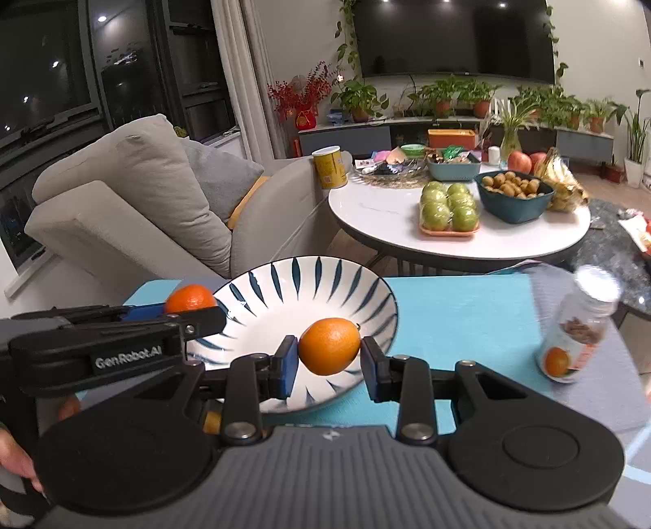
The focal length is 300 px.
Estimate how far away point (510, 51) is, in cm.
157.1
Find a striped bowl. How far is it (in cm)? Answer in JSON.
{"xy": [276, 300], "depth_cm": 30.4}
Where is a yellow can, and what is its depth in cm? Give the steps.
Position in the image: (328, 162)
Opposite edges: (325, 147), (334, 188)
Span in pixels = √((334 - 325)² + (188 - 147)²) = 42 px
Actual span ≈ 12.6 cm
Depth = focal length × actual span / span in pixels = 300 × 12.6 / 42 = 90.0 cm
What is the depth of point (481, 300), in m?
0.27
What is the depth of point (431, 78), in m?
1.89
